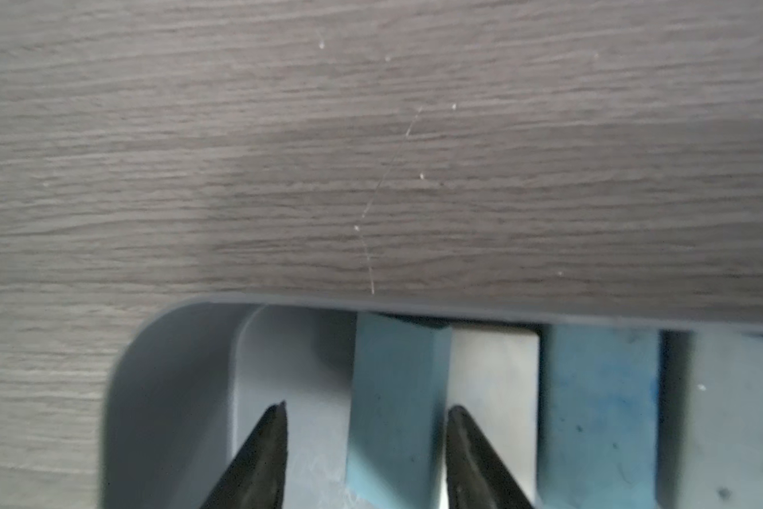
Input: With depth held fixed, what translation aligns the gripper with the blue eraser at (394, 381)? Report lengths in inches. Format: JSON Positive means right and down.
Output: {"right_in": 0.1, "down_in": -0.4}
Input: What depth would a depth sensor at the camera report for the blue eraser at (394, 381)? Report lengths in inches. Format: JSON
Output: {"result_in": 3.7}
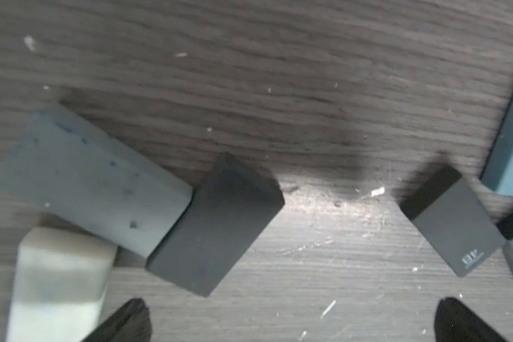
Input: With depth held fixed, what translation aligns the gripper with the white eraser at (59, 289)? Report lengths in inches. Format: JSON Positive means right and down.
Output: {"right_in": -2.8, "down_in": -0.3}
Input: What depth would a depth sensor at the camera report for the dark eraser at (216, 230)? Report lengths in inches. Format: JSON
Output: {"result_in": 3.8}
